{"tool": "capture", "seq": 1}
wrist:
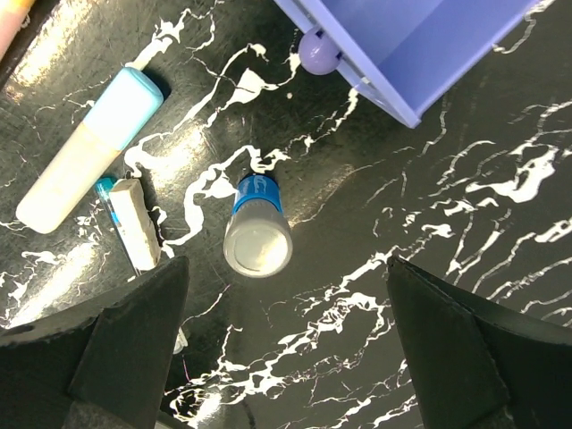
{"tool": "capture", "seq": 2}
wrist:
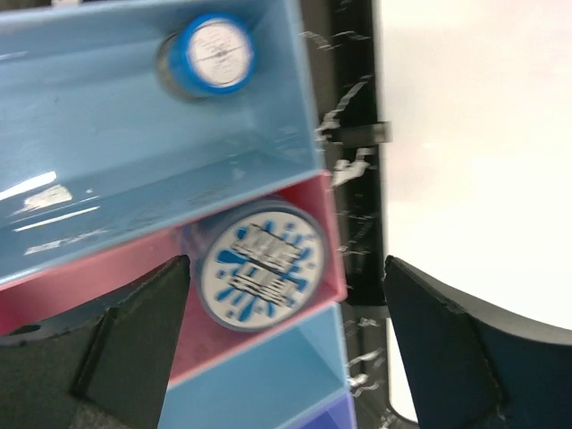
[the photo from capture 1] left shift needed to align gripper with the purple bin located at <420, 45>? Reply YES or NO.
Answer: NO
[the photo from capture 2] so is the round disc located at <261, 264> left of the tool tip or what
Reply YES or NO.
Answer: YES
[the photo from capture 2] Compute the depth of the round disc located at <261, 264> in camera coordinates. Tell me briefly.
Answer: Maybe 0.158 m.
